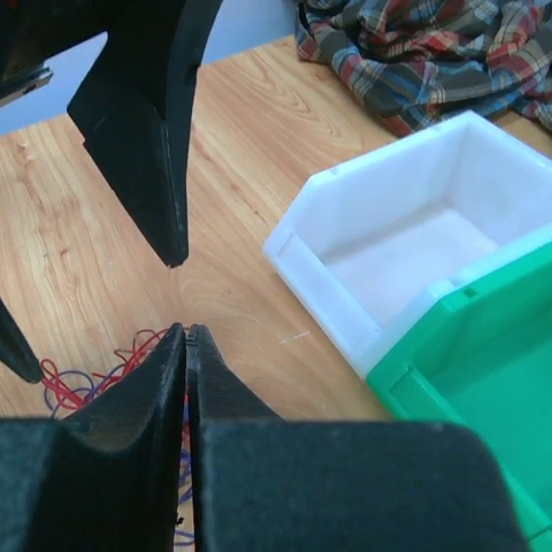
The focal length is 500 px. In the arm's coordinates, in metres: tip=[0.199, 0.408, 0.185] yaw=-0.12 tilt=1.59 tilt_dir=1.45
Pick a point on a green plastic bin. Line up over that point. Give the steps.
Green plastic bin: pixel (550, 357)
Where the gripper would land: (227, 511)
Offset right in the image ~ 0.210 m
Offset up in the image ~ 0.085 m
Image right, in the arm's axes = (cos(yaw), sin(yaw)) = (cos(-0.12), sin(-0.12)) = (0.993, -0.120)
Image up, in the arm's axes = (-sin(yaw), cos(yaw)) = (0.120, 0.993)
Move = offset right * image right + offset up * image up = 0.210 * (0.993, -0.120) + 0.085 * (0.120, 0.993) = (0.219, 0.059) m
New position = tip + move = (0.199, 0.408) + (0.219, 0.059) = (0.418, 0.467) m
Length of the move = sqrt(0.219**2 + 0.059**2) = 0.227 m
Already lined up (within 0.02 m)? 0.227 >= 0.02, so no
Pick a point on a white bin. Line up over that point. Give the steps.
White bin: pixel (428, 212)
Where the gripper would land: (227, 511)
Offset right in the image ~ 0.173 m
Offset up in the image ~ 0.223 m
Image right, in the arm's axes = (cos(yaw), sin(yaw)) = (cos(-0.12), sin(-0.12)) = (0.993, -0.120)
Image up, in the arm's axes = (-sin(yaw), cos(yaw)) = (0.120, 0.993)
Move = offset right * image right + offset up * image up = 0.173 * (0.993, -0.120) + 0.223 * (0.120, 0.993) = (0.199, 0.201) m
New position = tip + move = (0.199, 0.408) + (0.199, 0.201) = (0.398, 0.609) m
Length of the move = sqrt(0.199**2 + 0.201**2) = 0.283 m
Already lined up (within 0.02 m)? 0.283 >= 0.02, so no
